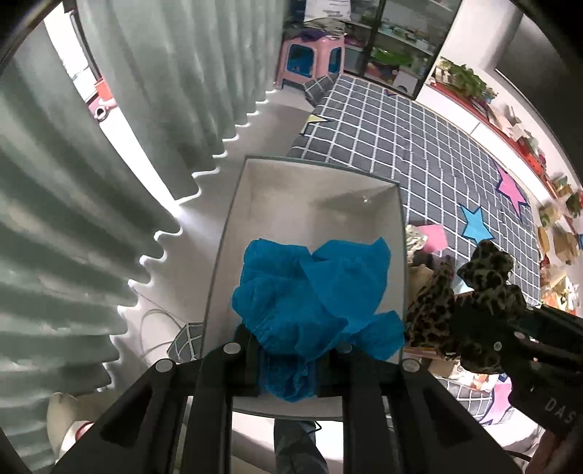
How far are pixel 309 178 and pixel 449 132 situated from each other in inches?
20.42

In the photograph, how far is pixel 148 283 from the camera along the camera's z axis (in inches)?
32.68

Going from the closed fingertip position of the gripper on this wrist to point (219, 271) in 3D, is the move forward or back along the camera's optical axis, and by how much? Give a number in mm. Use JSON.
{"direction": "forward", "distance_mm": 87}

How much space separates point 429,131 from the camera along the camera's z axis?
44.1 cm

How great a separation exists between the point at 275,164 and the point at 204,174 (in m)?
0.87

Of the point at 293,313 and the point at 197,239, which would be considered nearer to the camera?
the point at 293,313

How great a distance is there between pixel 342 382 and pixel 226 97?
1.08 meters

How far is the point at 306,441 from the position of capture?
17.36 inches

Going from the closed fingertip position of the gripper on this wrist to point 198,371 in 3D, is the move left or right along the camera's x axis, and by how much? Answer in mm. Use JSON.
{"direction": "left", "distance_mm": 32}

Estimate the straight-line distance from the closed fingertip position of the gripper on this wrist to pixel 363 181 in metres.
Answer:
0.22

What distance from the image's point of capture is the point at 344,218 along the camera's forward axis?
0.34m

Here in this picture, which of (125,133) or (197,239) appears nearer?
(125,133)

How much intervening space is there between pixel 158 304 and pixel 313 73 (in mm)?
1485

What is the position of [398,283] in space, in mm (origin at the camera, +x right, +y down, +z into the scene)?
(129, 41, 232)

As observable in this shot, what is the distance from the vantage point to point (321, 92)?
568 mm

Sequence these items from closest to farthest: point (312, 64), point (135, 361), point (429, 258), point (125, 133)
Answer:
point (429, 258), point (125, 133), point (135, 361), point (312, 64)

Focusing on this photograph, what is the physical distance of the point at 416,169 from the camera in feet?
1.29

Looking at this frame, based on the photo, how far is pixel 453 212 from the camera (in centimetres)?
37.0

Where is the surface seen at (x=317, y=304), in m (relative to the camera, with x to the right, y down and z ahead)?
(0.012, 0.021, 0.081)

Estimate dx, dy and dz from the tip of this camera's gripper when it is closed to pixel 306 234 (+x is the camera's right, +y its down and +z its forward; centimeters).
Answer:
(3.0, -5.6, 19.9)

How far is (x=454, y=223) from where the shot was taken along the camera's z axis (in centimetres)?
36.3

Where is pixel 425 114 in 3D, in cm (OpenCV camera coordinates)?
(39.4, -37.9, 45.5)

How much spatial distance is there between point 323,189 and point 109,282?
2.595ft

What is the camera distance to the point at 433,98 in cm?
113.6

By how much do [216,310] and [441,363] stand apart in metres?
0.33

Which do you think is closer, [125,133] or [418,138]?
[418,138]

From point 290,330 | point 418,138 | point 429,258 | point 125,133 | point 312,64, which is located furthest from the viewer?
point 312,64
